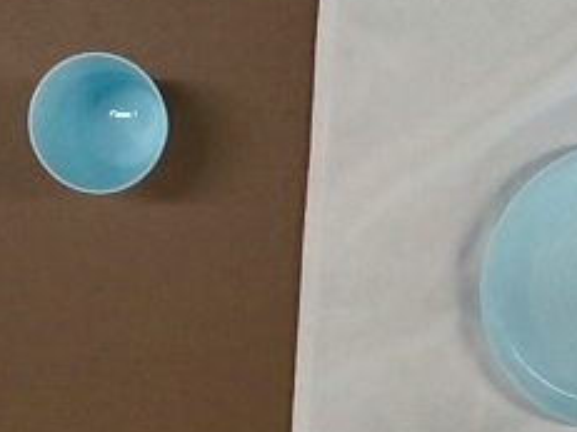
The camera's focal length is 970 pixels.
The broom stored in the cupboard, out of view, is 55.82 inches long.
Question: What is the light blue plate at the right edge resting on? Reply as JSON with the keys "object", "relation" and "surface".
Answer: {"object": "light blue plate", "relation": "on", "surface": "white cloth"}

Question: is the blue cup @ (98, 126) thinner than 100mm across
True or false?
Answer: True.

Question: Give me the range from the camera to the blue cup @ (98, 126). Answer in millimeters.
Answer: 607

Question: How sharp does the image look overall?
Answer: Slightly soft and grainy

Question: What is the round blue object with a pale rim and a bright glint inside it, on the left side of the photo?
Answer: It is a blue cup seen from above.

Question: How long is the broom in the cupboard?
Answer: The broom in the cupboard is 55.82 inches long.

